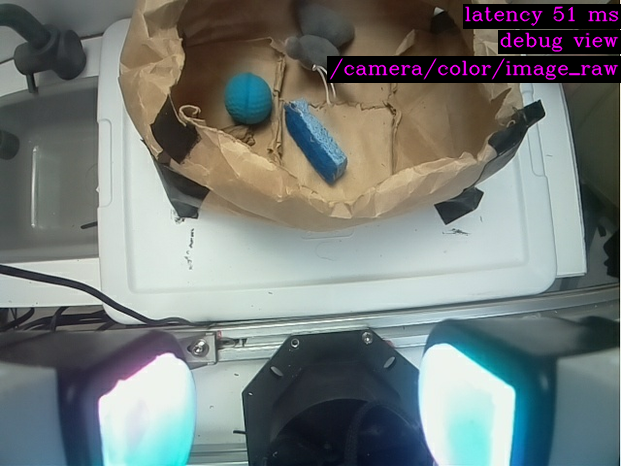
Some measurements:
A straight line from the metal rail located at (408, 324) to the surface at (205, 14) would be 33.1 cm long.
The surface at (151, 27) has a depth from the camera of 18.9 cm.
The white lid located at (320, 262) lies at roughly 28.7 cm from the camera.
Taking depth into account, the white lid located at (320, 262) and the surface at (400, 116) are 15.2 cm apart.
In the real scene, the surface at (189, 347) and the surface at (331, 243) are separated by 15.2 cm, point to point.
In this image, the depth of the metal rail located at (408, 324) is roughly 28.3 cm.
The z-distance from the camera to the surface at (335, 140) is 29.2 cm.
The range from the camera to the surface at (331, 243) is 28.8 cm.
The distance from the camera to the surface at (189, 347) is 27.1 cm.
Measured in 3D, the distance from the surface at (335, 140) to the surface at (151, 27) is 16.8 cm.
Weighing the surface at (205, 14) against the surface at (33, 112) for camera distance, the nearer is the surface at (205, 14).
